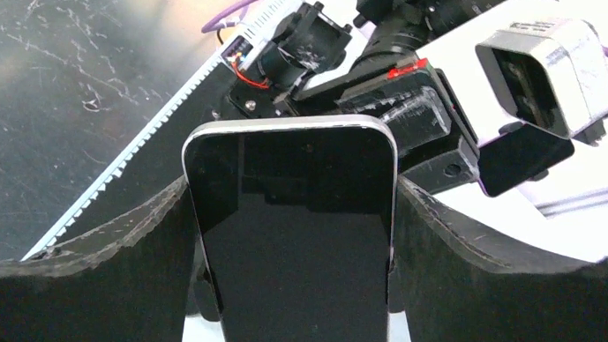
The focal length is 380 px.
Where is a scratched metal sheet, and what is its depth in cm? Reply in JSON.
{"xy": [66, 9], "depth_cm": 44.2}
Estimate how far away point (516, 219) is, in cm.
84.5
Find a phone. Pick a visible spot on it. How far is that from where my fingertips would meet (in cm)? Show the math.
Where the fingertips would meet: pixel (295, 183), depth ~ 14.9 cm
Phone: pixel (292, 177), depth ~ 12.3 cm
Forward = object depth - fingertip depth = 12.3 - 14.9 = -2.6 cm
Right of the fingertips ~ -0.1 cm
Down from the fingertips ~ -0.5 cm
Straight-line distance = sqrt(forward**2 + right**2 + down**2) = sqrt((-2.6)**2 + (-0.1)**2 + (-0.5)**2) = 2.6 cm
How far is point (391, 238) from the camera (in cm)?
13.2
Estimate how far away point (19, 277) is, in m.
0.05
